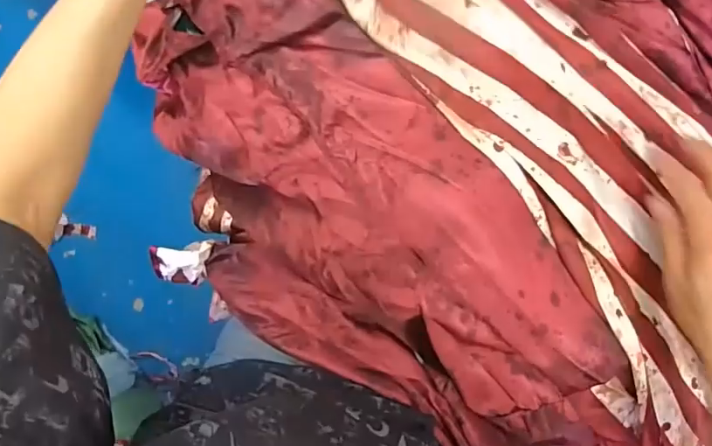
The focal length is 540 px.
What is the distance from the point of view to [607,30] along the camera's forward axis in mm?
402

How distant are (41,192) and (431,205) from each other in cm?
26.2

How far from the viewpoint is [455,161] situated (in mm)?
390

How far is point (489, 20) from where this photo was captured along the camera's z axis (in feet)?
1.299

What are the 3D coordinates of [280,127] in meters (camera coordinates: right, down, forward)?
(-0.059, -0.074, 0.415)

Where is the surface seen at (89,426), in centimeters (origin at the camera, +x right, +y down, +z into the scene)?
(-12.9, 10.0, 22.7)

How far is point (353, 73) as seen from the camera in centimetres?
41.8

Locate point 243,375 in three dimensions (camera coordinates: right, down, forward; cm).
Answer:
(-10.4, 14.2, 48.2)

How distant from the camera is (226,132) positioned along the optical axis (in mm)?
431

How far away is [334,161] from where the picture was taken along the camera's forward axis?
1.306ft

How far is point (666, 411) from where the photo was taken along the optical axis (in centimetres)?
38.1

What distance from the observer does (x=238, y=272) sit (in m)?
0.560

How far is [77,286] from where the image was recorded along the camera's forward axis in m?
1.168
